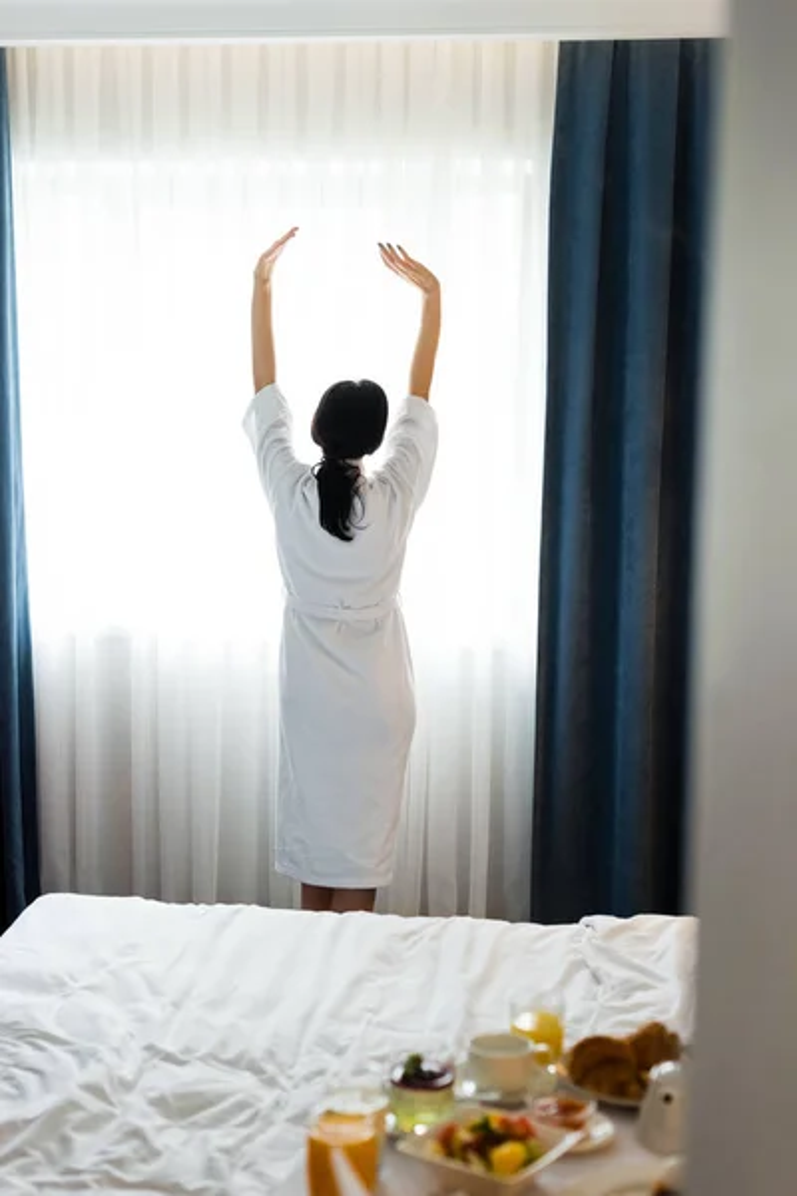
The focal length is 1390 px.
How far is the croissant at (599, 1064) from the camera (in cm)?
180.7
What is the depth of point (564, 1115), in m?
1.719
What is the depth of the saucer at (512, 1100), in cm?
177.6
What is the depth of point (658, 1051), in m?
1.826
